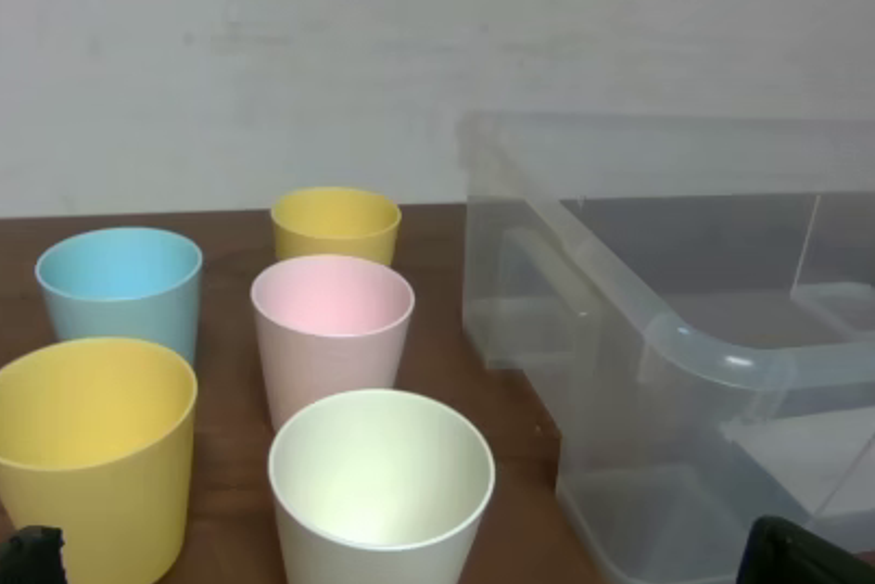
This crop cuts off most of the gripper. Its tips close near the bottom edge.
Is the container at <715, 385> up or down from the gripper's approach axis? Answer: down
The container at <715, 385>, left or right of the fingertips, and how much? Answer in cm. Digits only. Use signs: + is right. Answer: +10.6
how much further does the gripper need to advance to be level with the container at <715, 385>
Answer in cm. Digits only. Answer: 12.2
